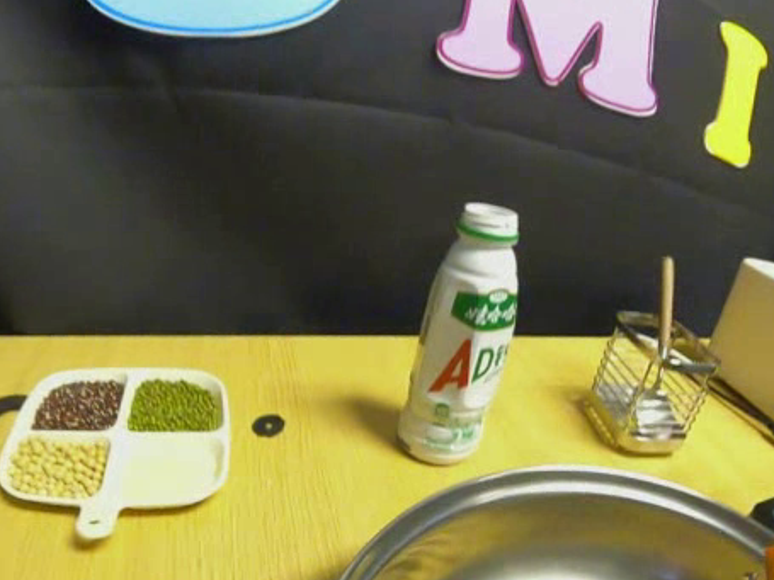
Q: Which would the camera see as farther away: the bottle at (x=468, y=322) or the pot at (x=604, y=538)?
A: bottle
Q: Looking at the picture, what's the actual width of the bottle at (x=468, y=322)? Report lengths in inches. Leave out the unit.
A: 2.3
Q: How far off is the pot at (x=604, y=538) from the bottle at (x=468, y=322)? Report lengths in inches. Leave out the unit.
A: 6.7
